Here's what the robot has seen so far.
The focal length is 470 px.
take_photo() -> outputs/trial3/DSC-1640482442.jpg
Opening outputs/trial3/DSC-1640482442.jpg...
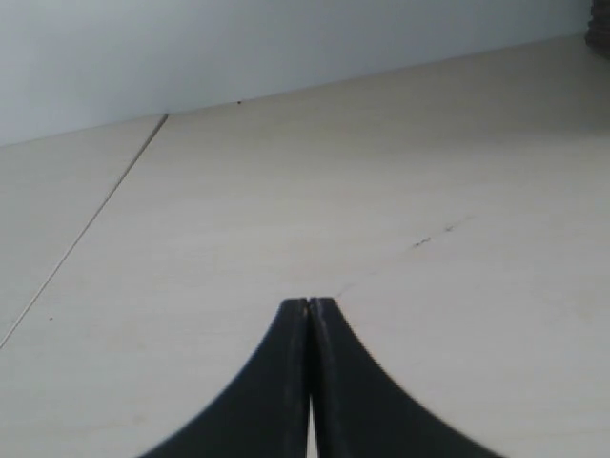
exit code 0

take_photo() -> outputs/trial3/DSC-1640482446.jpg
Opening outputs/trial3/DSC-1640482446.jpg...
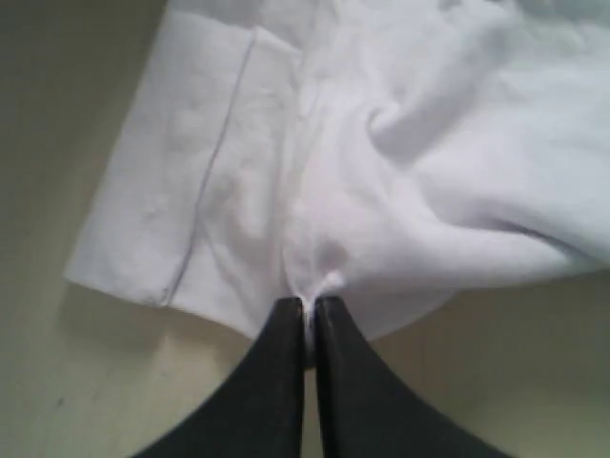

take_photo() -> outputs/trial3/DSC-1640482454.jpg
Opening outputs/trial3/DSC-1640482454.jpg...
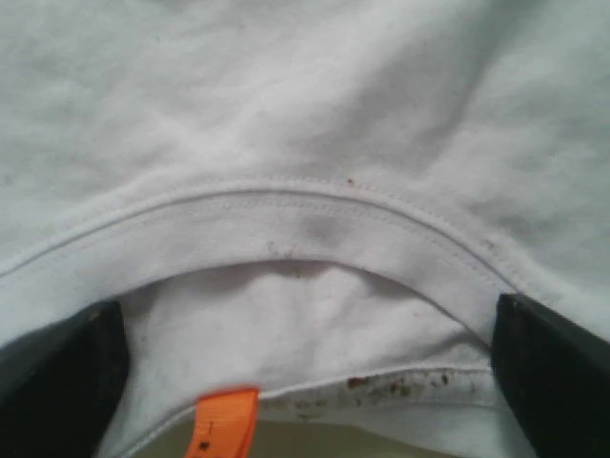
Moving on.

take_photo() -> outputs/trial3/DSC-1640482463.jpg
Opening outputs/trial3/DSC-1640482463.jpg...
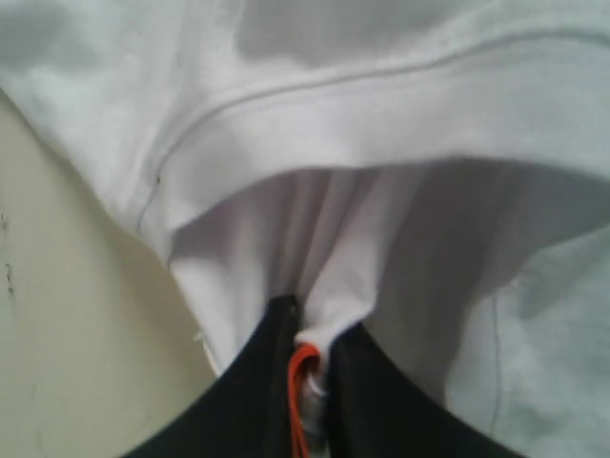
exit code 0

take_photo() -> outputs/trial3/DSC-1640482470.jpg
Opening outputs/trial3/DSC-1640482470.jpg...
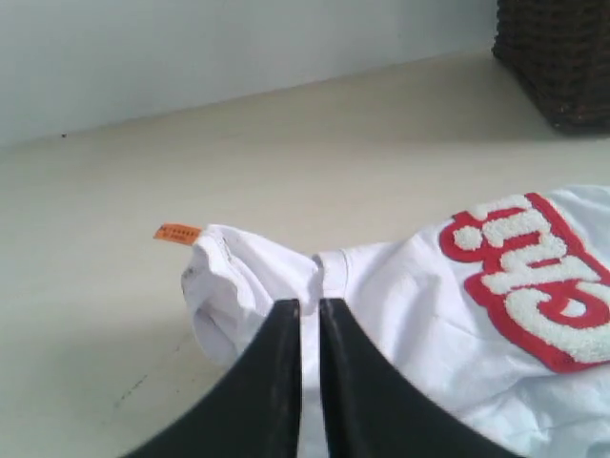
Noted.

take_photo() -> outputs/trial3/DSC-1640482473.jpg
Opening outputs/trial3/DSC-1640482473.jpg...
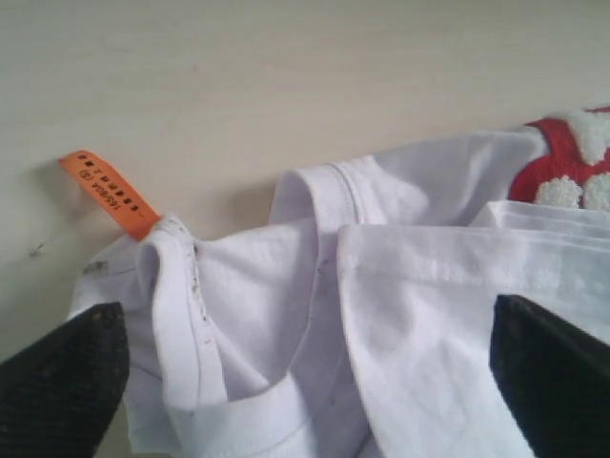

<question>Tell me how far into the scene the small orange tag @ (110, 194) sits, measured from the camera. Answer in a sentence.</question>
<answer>The small orange tag @ (110, 194) has a depth from the camera of 19.4 cm.</answer>
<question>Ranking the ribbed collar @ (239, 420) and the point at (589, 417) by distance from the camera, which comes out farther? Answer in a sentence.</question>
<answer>For the ribbed collar @ (239, 420) versus the point at (589, 417), the deeper object is the ribbed collar @ (239, 420).</answer>
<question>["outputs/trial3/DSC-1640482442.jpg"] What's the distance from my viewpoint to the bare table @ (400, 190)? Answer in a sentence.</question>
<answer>The z-distance from the camera to the bare table @ (400, 190) is 43.6 cm.</answer>
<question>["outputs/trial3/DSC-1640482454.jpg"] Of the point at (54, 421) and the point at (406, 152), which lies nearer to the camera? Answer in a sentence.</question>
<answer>For the point at (54, 421) versus the point at (406, 152), closer to the camera is the point at (54, 421).</answer>
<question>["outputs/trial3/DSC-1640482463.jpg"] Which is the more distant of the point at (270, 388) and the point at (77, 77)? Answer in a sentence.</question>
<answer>Depth comparison of the point at (270, 388) and the point at (77, 77): the farther is the point at (77, 77).</answer>
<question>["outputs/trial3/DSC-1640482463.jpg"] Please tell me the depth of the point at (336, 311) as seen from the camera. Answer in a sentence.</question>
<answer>From the look of it, the point at (336, 311) is 10.5 cm from the camera.</answer>
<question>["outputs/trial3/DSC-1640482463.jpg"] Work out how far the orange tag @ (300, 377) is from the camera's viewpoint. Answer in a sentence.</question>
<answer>The camera sees the orange tag @ (300, 377) at a depth of 8.8 cm.</answer>
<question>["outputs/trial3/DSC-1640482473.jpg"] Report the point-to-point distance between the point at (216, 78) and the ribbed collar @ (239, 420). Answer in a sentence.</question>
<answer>A straight line from the point at (216, 78) to the ribbed collar @ (239, 420) would be 15.3 cm long.</answer>
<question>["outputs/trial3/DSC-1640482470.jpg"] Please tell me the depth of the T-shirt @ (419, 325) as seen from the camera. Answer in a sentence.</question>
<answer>The camera sees the T-shirt @ (419, 325) at a depth of 27.2 cm.</answer>
